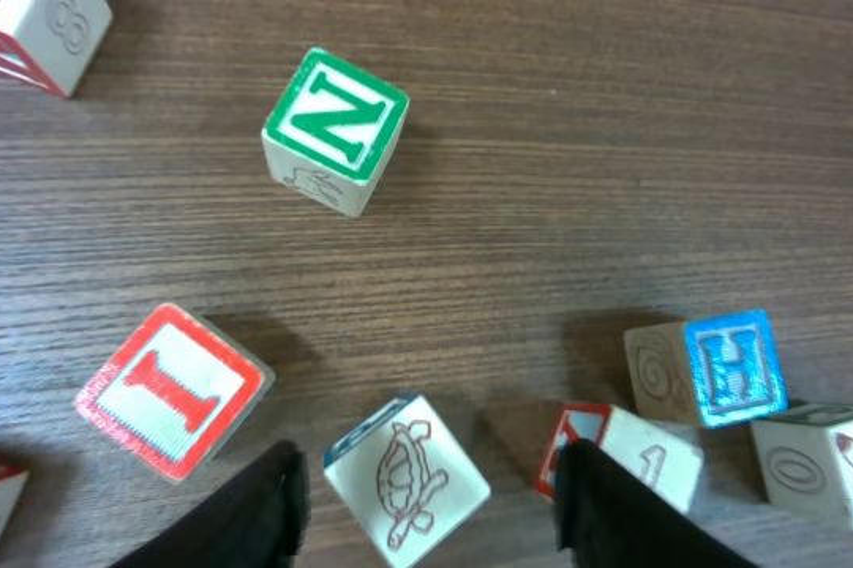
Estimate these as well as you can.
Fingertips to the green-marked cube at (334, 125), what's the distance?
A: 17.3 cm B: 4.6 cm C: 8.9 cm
C

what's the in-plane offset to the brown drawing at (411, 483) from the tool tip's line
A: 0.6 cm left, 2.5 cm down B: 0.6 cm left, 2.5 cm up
A

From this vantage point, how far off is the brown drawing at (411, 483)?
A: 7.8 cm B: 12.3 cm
B

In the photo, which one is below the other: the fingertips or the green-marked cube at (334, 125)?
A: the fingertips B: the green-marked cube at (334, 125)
A

